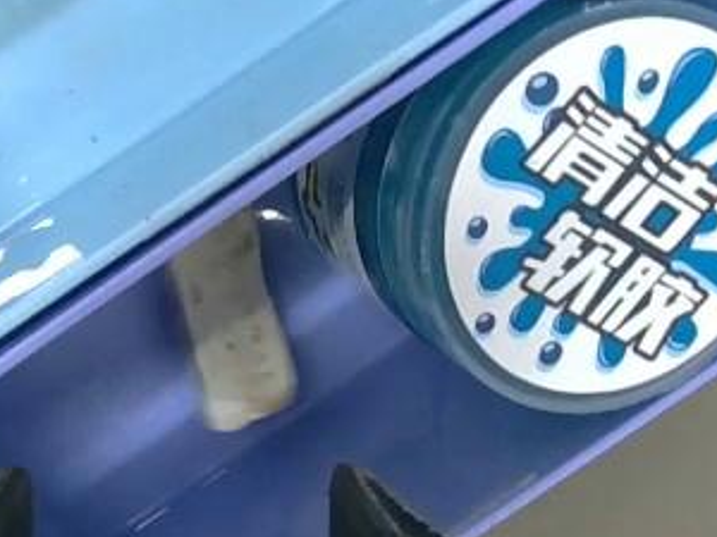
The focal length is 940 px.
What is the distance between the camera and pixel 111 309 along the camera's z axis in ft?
0.660

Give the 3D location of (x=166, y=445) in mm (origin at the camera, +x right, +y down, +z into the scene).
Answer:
(-44, 41, 211)

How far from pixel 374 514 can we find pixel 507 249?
0.159 feet

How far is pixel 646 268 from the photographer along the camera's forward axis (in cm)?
15.6

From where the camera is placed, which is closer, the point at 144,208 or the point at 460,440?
the point at 144,208

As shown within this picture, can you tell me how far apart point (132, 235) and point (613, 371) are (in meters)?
0.081

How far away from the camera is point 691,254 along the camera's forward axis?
15.8cm

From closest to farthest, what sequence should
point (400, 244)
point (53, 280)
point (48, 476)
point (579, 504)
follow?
point (53, 280)
point (400, 244)
point (48, 476)
point (579, 504)

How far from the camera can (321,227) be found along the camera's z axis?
7.48 inches

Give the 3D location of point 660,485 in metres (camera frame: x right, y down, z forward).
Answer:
(0.079, 0.058, 0.260)

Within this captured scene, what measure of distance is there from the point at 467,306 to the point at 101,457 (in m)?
0.102

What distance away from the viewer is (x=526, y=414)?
179 mm

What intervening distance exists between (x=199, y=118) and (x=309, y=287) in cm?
5.0

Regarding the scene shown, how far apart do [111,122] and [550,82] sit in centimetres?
9.2

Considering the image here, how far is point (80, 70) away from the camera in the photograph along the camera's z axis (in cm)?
18.9

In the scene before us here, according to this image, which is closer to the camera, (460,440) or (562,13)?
(562,13)

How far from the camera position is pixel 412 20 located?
0.495 feet

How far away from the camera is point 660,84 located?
0.149m

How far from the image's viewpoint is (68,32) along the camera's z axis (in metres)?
0.186

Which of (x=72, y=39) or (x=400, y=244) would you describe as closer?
(x=400, y=244)

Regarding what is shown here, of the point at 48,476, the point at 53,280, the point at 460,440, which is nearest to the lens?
the point at 53,280

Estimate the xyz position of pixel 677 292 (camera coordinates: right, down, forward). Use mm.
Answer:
(50, 4, 159)
